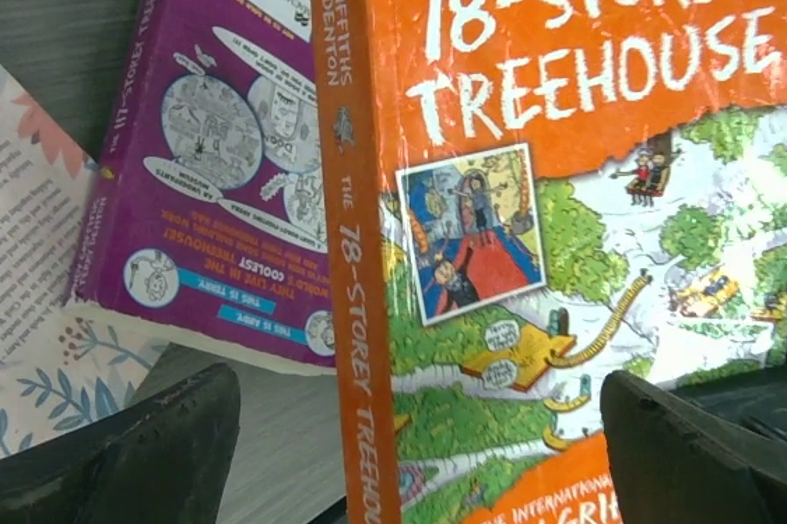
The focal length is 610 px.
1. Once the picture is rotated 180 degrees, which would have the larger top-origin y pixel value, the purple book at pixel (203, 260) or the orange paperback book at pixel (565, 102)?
the orange paperback book
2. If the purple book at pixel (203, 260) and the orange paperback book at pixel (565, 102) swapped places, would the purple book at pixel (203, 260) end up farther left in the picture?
no
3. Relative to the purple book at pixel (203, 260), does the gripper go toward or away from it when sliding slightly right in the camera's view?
away from
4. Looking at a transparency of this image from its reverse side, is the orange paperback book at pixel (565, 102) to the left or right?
left
